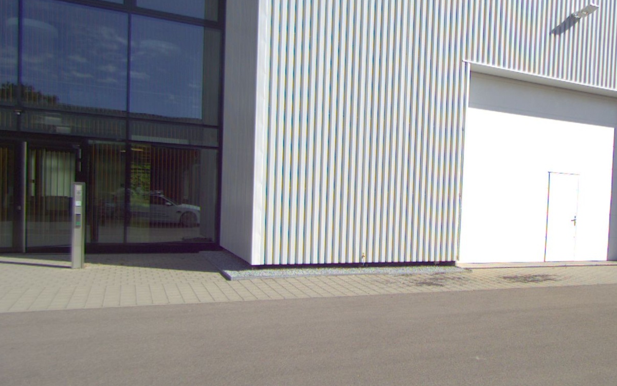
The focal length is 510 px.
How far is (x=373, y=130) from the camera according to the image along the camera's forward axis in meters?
10.3

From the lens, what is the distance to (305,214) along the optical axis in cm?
978

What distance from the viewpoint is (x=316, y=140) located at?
983 cm

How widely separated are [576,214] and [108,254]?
38.2 feet

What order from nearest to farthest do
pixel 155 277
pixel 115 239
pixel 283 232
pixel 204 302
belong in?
pixel 204 302, pixel 155 277, pixel 283 232, pixel 115 239

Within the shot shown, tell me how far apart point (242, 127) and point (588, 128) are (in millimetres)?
9305

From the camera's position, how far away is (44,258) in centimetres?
1067

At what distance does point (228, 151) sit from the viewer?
468 inches

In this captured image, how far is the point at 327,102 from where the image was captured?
9.95 m

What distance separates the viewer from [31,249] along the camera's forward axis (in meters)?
11.9

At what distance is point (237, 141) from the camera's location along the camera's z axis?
10937 millimetres

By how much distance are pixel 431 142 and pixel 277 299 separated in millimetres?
5242

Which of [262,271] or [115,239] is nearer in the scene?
[262,271]

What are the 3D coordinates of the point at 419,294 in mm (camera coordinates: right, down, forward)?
(1715, 1503, 7587)

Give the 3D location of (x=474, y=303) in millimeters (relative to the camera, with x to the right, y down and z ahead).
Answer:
(2424, 1545, 7110)

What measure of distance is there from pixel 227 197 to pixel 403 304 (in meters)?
5.92

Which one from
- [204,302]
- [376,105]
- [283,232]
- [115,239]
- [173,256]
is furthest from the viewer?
[115,239]

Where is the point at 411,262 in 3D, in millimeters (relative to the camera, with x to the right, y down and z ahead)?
(2216, 1435, 10660)

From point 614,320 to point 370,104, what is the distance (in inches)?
231

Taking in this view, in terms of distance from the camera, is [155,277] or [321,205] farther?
[321,205]

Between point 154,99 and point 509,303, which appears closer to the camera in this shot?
point 509,303

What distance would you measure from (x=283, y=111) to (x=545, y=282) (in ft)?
19.1

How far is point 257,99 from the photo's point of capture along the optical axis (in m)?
9.48
